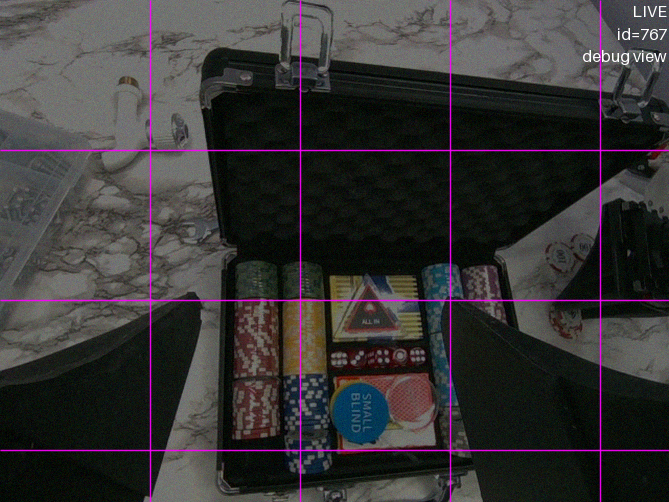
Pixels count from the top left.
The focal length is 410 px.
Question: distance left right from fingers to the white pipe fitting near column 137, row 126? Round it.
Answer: 20 centimeters left.

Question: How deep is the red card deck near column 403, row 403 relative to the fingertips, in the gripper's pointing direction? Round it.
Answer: Approximately 6 centimeters.

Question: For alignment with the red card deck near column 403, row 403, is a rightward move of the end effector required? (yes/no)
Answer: Yes.

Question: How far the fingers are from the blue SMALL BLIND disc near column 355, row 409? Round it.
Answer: Approximately 24 centimeters.

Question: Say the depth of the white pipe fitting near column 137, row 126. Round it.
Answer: Approximately 43 centimeters.

